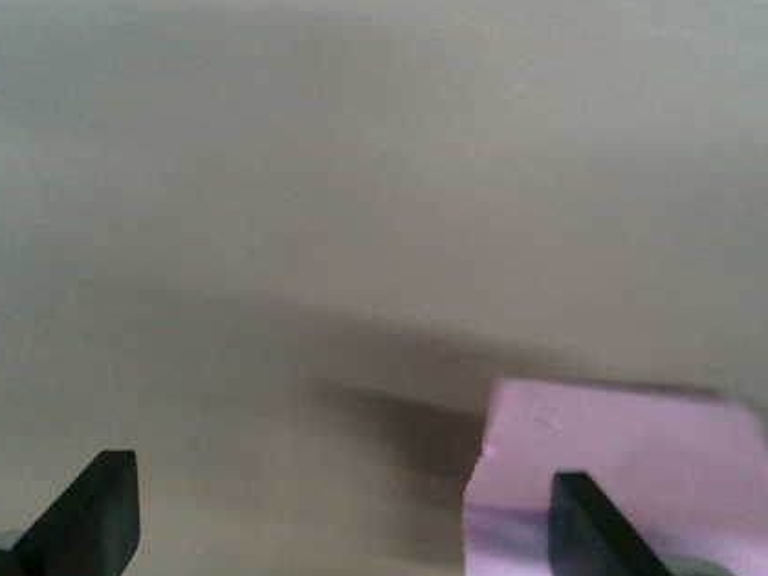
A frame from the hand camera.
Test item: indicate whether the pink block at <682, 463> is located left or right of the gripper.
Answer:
Right.
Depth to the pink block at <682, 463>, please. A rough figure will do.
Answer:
Approximately 160 mm.
